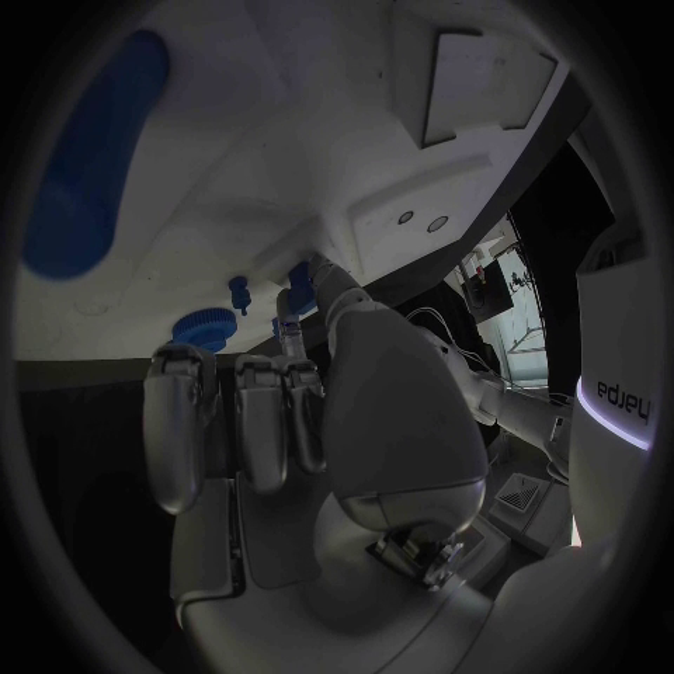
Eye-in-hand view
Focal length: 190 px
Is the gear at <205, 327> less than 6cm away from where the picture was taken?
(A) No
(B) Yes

(A)

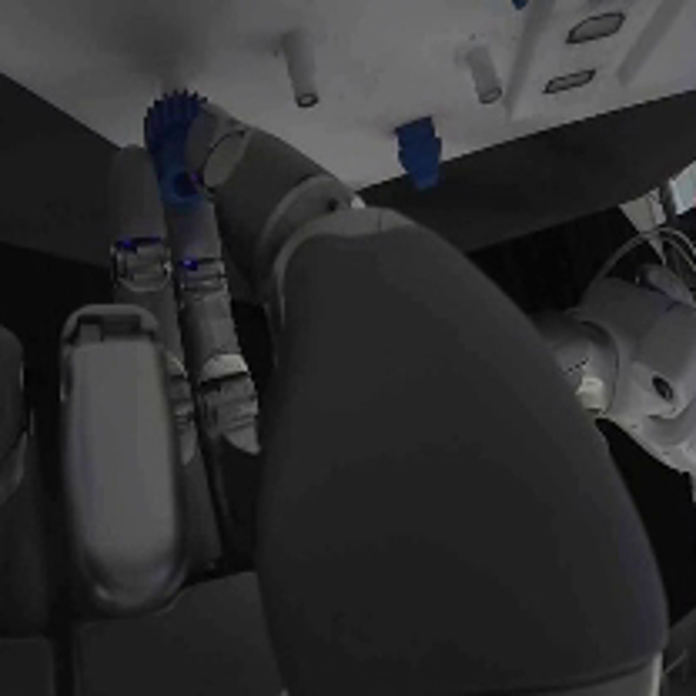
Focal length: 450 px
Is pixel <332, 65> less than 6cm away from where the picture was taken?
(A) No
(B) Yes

(A)

